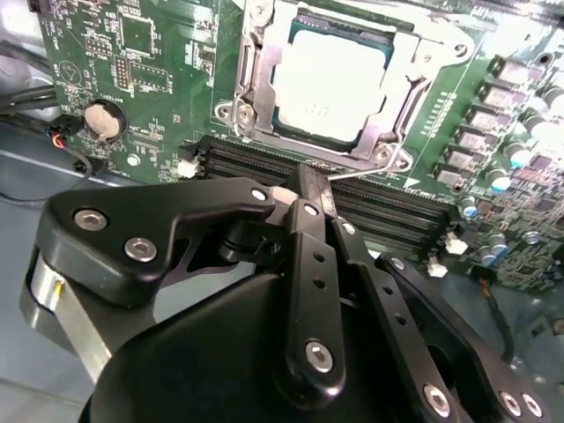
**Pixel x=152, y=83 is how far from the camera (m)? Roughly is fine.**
0.18 m

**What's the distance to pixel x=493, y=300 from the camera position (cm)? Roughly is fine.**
20 cm

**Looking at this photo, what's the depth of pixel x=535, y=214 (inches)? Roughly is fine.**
7 in

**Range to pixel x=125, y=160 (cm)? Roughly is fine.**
21 cm

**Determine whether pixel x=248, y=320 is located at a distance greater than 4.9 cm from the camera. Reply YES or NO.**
YES

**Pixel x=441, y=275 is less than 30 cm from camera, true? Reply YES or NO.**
YES

